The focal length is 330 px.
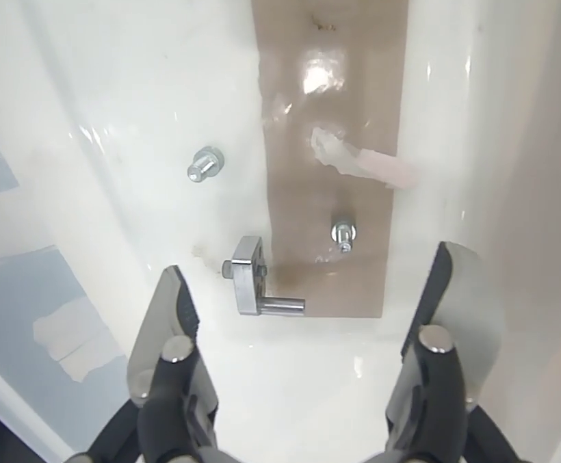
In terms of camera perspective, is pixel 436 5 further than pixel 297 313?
No

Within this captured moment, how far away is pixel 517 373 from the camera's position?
0.406 ft

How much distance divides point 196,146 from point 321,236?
0.07 metres

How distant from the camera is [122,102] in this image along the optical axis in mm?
149

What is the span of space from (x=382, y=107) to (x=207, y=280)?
128mm

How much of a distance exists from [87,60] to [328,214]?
4.93 inches

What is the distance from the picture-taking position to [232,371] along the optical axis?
0.23 m

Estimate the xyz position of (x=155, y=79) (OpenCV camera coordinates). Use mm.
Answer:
(-51, -64, 143)

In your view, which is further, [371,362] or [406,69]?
[371,362]

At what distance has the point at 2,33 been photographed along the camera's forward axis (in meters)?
0.14

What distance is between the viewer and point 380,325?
192mm

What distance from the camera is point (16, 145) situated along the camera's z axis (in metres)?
0.16

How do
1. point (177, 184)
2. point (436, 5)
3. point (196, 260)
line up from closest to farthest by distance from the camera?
point (436, 5) < point (177, 184) < point (196, 260)

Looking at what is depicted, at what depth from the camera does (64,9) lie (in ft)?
0.44

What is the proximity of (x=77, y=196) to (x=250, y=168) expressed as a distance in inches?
3.74

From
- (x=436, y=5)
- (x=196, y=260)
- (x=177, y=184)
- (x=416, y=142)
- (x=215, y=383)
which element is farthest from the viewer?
(x=215, y=383)

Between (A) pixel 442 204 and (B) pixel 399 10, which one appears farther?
(A) pixel 442 204

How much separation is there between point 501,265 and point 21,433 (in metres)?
0.21

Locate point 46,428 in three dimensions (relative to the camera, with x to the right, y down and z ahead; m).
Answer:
(-0.092, 0.077, 0.120)

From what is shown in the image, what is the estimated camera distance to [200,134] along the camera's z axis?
5.98 inches

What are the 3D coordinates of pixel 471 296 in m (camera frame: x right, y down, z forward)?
(0.055, 0.018, 0.089)

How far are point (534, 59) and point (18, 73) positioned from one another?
212 millimetres

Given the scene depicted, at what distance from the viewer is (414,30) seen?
0.12 meters
